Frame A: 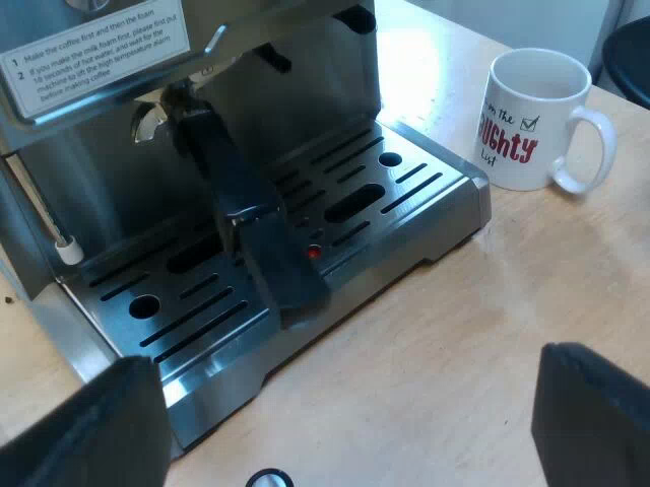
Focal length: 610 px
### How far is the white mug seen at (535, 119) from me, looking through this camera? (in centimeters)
48.8 cm

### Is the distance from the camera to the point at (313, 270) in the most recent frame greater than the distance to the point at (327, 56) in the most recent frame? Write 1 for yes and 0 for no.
0

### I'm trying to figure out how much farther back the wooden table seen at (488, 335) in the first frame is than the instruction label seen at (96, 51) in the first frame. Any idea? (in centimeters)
22.1 cm

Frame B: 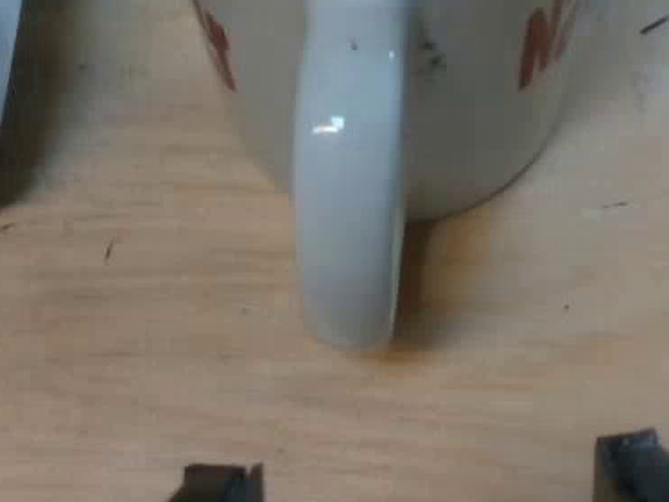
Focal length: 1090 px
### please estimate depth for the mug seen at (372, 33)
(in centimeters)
17.3 cm

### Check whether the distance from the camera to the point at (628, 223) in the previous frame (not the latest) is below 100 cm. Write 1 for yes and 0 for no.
1

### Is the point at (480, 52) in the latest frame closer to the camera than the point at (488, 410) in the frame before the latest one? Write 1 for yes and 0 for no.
1

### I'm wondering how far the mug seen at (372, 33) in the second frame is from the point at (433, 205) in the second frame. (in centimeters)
7.5 cm

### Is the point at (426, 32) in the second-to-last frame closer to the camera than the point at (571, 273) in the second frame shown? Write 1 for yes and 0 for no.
0

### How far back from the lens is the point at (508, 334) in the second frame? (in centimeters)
23.9 cm

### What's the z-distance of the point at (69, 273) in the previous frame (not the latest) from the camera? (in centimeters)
40.2 cm

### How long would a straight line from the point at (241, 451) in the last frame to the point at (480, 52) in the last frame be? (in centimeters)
9.7 cm

